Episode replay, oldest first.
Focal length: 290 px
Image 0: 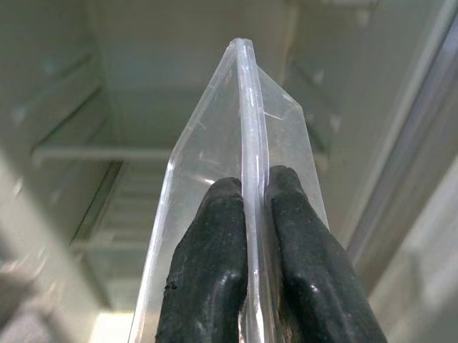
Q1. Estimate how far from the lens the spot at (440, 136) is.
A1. 19.6 cm.

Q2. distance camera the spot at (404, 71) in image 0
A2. 22.8 cm.

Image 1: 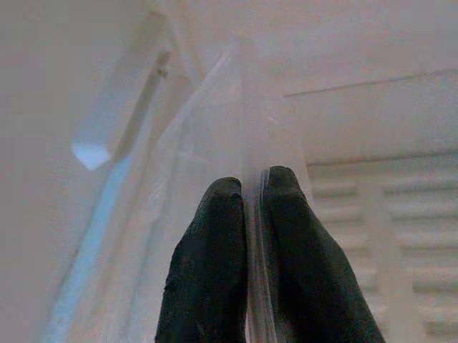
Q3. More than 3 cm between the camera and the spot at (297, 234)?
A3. Yes.

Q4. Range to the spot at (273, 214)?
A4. 6.8 cm.

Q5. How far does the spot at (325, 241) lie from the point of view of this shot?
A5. 6.2 cm.

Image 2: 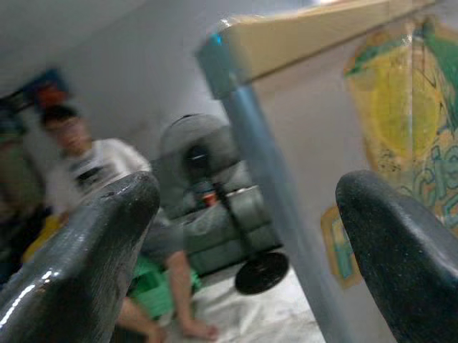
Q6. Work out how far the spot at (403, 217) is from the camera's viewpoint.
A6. 6.7 cm.

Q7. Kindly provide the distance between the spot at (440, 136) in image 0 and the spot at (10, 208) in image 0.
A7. 41.2 cm.

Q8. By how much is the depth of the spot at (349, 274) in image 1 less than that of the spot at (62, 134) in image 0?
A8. 35.0 cm.

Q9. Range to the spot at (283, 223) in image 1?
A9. 6.6 cm.

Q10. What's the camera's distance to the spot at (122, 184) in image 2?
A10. 8.4 cm.

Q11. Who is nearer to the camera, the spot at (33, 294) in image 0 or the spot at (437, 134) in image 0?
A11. The spot at (437, 134) in image 0.

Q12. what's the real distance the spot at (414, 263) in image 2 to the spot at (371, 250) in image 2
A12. 1.8 cm.

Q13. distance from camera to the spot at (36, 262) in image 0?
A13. 36.4 cm.

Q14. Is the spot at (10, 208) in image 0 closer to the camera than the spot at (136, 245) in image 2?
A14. No.

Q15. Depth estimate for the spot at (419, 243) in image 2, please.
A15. 6.1 cm.

